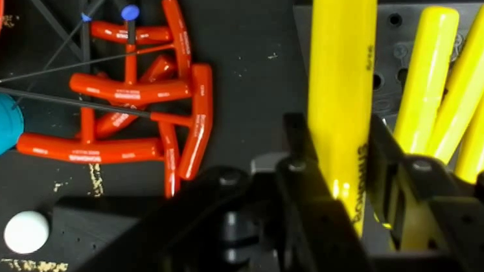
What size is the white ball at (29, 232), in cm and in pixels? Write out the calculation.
True size ~ 4.1 cm
Edges: (4, 232), (48, 232)
Apparent size = 48 - 4 = 44 px
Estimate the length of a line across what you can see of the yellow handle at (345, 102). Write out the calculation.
True size ~ 2.0 cm
Edges: (308, 100), (371, 104)
Apparent size = sqrt((371 - 308)**2 + (104 - 100)**2) = 63 px
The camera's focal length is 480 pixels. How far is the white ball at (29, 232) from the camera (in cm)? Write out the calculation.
Depth = focal length * true size / apparent size = 480 * 4.1 / 44 = 44.7 cm
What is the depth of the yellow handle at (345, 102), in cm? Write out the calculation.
Depth = focal length * true size / apparent size = 480 * 2.0 / 63 = 15.2 cm
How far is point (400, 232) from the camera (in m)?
0.130
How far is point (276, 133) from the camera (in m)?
0.399
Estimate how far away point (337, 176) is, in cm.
15.0
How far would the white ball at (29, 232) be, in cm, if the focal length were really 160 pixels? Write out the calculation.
Depth = focal length * true size / apparent size = 160 * 4.1 / 44 = 14.9 cm
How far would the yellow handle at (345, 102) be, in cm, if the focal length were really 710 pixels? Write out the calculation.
Depth = focal length * true size / apparent size = 710 * 2.0 / 63 = 22.5 cm
